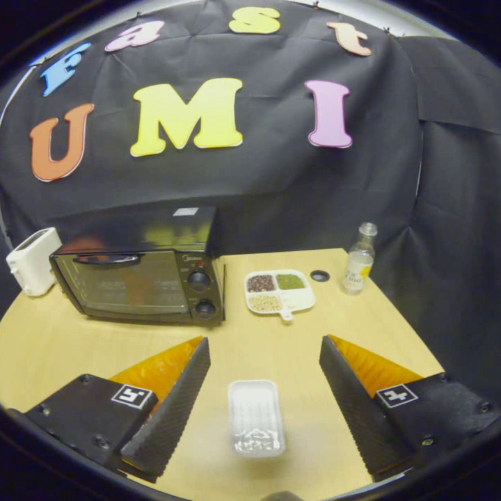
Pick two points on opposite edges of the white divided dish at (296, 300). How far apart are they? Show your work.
Actual size ≈ 16.1 cm
Edge pixels: (245, 295), (314, 295)
Apparent size = 314 - 245 = 69 px
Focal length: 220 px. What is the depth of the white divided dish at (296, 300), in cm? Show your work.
Depth = focal length × actual size / apparent size = 220 × 16.1 / 69 = 51.3 cm
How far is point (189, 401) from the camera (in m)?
0.087
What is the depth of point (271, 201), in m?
0.734
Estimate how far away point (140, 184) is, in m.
0.605
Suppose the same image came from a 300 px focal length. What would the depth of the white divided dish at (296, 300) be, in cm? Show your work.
Depth = focal length × actual size / apparent size = 300 × 16.1 / 69 = 70.0 cm
